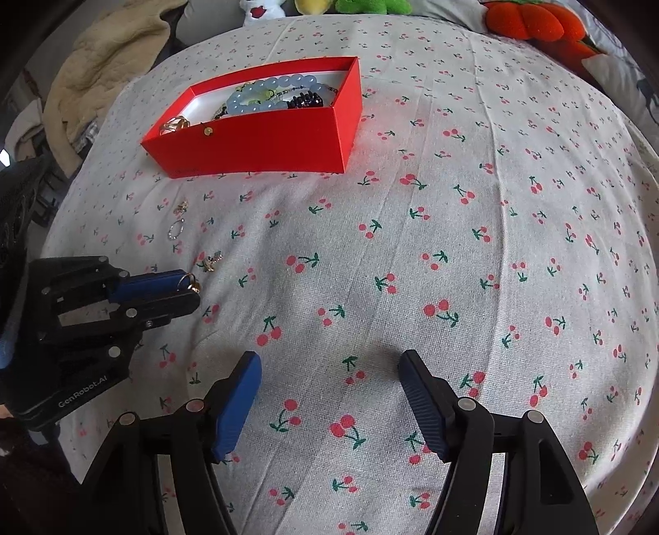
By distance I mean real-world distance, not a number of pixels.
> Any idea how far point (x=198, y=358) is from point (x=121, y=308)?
about 5.3 centimeters
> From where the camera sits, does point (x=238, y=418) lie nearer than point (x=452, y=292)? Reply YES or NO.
YES
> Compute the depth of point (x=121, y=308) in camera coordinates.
about 9.5 centimeters
